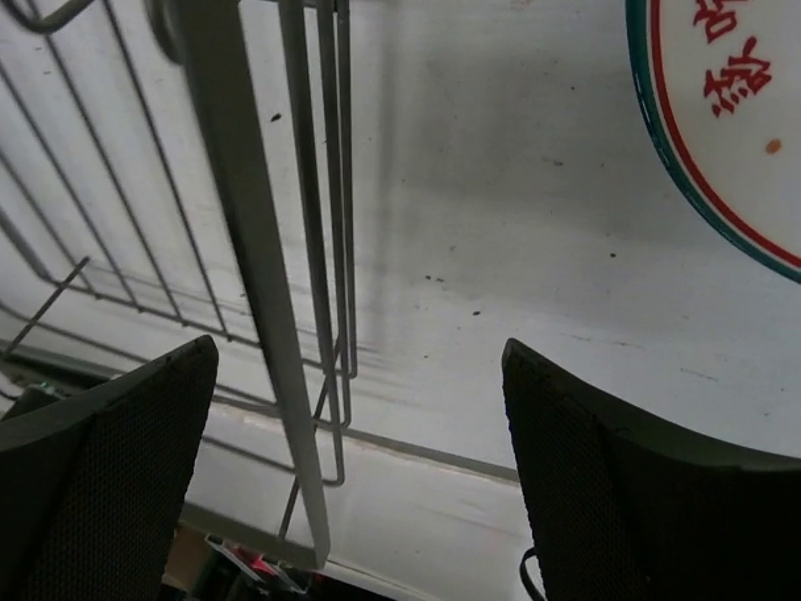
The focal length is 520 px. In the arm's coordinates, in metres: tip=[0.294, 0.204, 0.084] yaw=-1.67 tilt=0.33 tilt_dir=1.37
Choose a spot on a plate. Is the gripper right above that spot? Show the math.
Plate: pixel (714, 33)
Where the gripper would land: (430, 191)
Gap right in the image: about 0.065 m
Gap up in the image: about 0.077 m
Image right, in the arm's axes = (cos(yaw), sin(yaw)) = (cos(-1.67), sin(-1.67)) = (-0.099, -0.995)
Image up, in the arm's axes = (-sin(yaw), cos(yaw)) = (0.995, -0.099)
Move = gap right * image right + gap up * image up = 0.065 * (-0.099, -0.995) + 0.077 * (0.995, -0.099) = (0.070, -0.072) m
New position = tip + move = (0.294, 0.204) + (0.070, -0.072) = (0.364, 0.132) m
Distance to move = sqrt(0.070^2 + (-0.072)^2) = 0.100 m
Lined up (within 0.02 m)? 0.100 >= 0.02, so no
